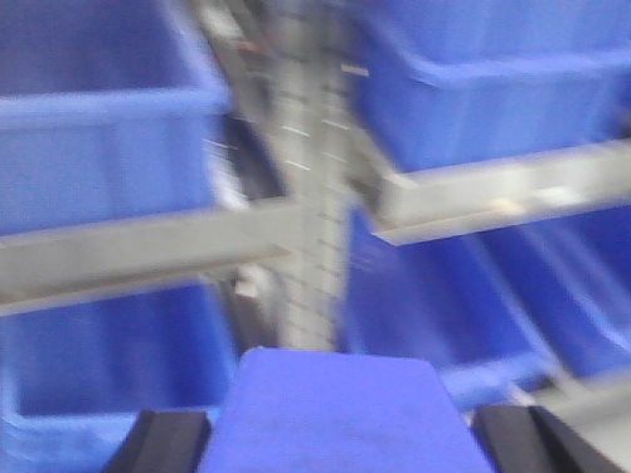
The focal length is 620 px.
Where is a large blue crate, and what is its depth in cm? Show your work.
Location: (432, 301)
Edges: (343, 302), (538, 336)
Size in the image = sqrt((538 - 343)^2 + (336 - 302)^2) = 198 px
Actual size ≈ 43.2 cm
Depth = focal length * actual size / size in the image = 620 * 43.2 / 198 = 135.3 cm
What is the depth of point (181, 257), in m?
0.765
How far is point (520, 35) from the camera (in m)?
0.777
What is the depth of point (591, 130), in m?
0.945
